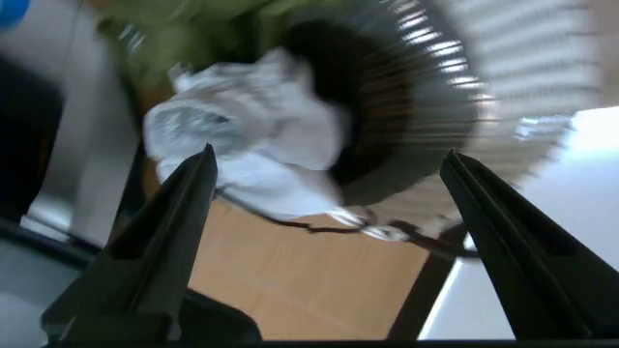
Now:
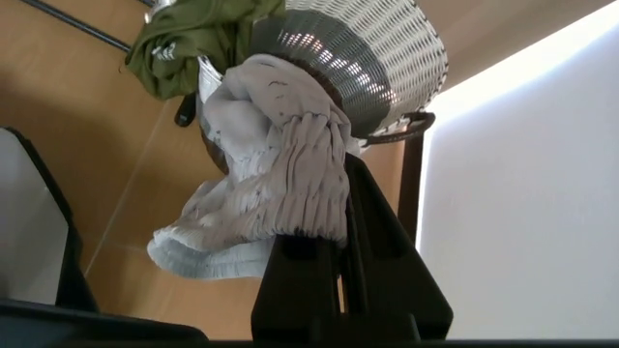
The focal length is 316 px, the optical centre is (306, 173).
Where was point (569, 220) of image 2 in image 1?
out of view
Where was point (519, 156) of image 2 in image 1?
out of view
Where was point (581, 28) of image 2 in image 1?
out of view
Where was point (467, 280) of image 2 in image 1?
out of view
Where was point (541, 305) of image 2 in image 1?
out of view
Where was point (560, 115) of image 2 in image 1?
out of view
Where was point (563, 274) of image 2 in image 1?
out of view
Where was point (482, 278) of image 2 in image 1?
out of view
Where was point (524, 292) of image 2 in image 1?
out of view
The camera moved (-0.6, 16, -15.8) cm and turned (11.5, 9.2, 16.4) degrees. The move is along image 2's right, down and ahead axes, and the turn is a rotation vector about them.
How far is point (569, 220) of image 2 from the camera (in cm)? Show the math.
Match in image 1: out of view, so can't triangulate
Depth ~ 66.2 cm
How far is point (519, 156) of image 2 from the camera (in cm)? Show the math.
Match in image 1: out of view, so can't triangulate
Depth ~ 79.6 cm
